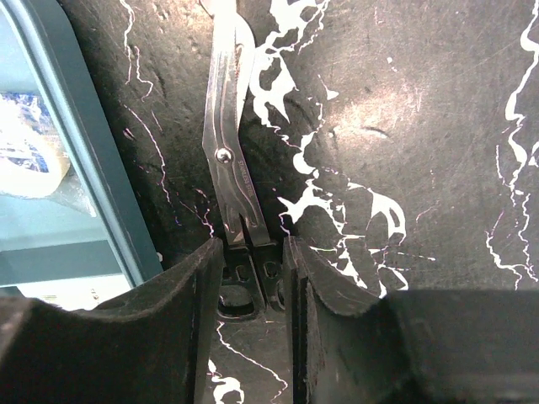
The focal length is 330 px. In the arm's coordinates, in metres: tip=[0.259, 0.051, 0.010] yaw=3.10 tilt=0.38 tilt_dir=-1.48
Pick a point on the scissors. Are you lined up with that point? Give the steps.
Scissors: at (251, 273)
Spot straight below the gripper: (252, 242)
Error right in the picture ~ 0.000 m
Error up in the picture ~ -0.015 m
Picture right, in the arm's axes = (cos(yaw), sin(yaw)) = (cos(3.10), sin(3.10)) = (-0.999, 0.042)
Picture up, in the arm's axes = (-sin(yaw), cos(yaw)) = (-0.042, -0.999)
Move = error right * picture right + error up * picture up = 0.000 * (-0.999, 0.042) + (-0.015) * (-0.042, -0.999) = (0.001, 0.015) m
Target = tip + move = (0.259, 0.051) + (0.001, 0.015) = (0.260, 0.066) m
Length of the move = sqrt(0.001**2 + 0.015**2) = 0.015 m
Lined up (within 0.02 m)? 0.015 < 0.02, so yes
